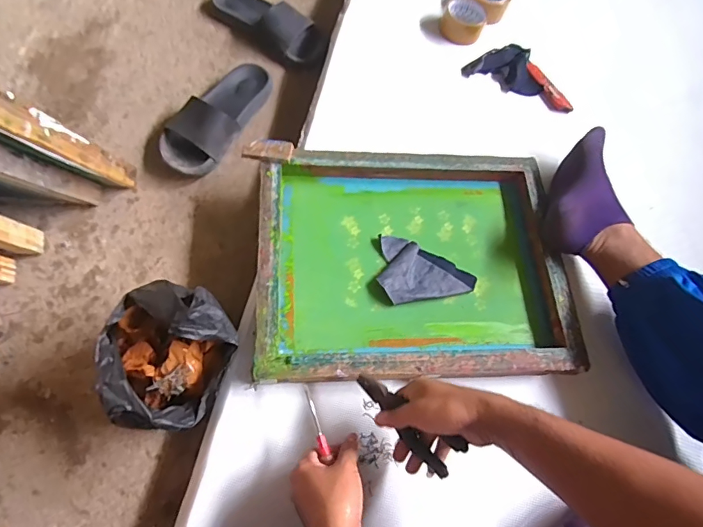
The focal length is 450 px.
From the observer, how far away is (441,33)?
0.860 m

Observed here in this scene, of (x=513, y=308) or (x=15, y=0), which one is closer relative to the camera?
(x=513, y=308)

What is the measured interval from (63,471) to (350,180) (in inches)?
22.76

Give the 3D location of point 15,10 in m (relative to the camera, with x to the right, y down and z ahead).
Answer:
(-0.657, -0.496, 0.885)

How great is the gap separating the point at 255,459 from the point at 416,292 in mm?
310

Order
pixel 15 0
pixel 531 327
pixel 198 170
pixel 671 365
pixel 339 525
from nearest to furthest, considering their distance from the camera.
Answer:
pixel 339 525 < pixel 671 365 < pixel 531 327 < pixel 198 170 < pixel 15 0

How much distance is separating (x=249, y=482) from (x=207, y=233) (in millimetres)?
390

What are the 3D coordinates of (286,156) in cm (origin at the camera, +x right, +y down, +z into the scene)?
(-10.0, -16.4, 68.9)

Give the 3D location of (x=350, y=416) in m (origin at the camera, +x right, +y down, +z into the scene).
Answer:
(-0.001, 0.204, 0.596)

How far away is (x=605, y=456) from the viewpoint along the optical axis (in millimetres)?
378

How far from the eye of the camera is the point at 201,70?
866 mm

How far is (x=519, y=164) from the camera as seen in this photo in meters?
0.745

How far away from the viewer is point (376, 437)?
0.584 m

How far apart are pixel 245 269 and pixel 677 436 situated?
0.658 m

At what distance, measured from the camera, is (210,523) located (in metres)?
0.528

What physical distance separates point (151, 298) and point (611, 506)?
0.497 meters

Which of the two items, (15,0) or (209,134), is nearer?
(209,134)

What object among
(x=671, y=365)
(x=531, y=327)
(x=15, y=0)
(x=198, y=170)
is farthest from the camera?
(x=15, y=0)

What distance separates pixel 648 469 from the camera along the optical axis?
0.361 metres

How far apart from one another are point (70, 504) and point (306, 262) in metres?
0.441

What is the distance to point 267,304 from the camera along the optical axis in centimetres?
60.5

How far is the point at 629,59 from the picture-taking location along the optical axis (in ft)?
3.989

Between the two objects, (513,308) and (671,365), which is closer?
(671,365)
